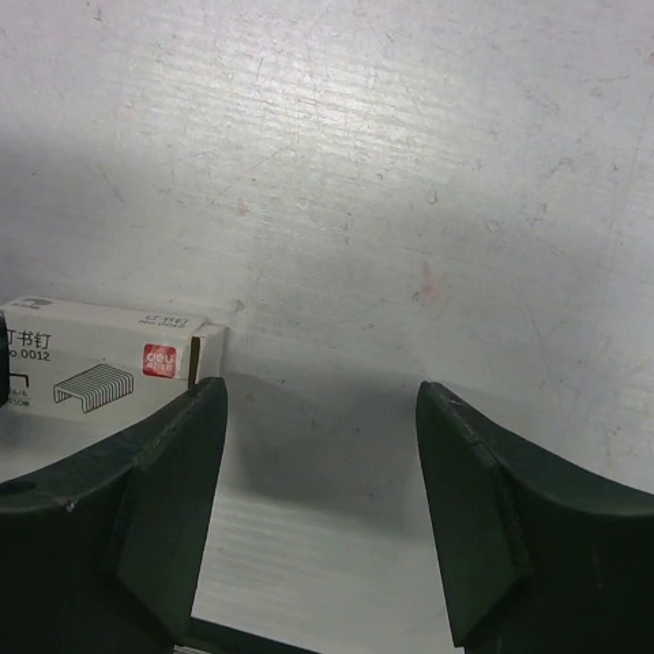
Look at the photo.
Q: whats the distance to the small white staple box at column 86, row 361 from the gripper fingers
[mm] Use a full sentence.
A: The separation between the fingertips and the small white staple box at column 86, row 361 measures 62 millimeters.
